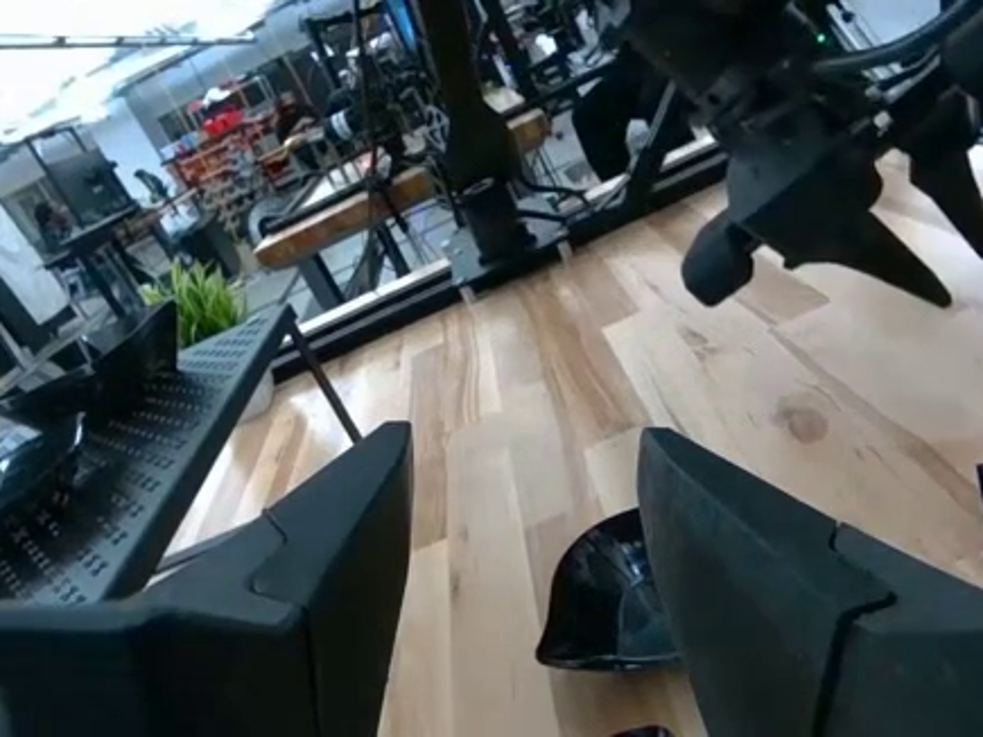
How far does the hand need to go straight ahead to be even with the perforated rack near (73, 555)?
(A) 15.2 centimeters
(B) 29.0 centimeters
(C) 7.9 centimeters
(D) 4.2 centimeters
A
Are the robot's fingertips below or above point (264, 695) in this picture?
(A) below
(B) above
B
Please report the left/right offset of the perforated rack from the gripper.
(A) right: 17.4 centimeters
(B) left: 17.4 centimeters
B
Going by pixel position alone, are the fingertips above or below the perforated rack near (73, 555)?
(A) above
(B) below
A
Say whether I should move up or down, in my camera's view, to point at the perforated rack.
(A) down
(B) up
A
